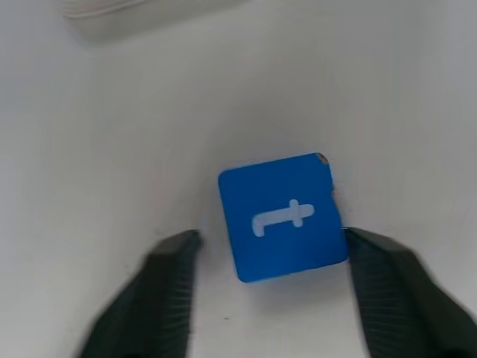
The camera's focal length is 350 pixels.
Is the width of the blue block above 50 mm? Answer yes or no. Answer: No.
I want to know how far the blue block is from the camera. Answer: Close to 100 mm.
